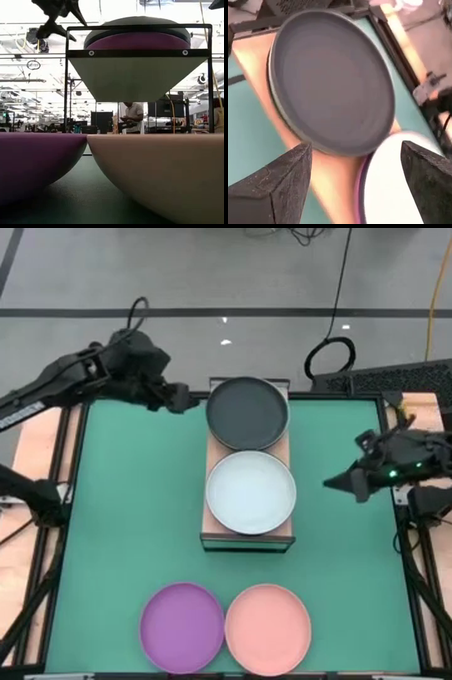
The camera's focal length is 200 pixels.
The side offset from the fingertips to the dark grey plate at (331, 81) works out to 2.7 cm to the left.
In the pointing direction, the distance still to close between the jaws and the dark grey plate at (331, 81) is 19.6 cm.
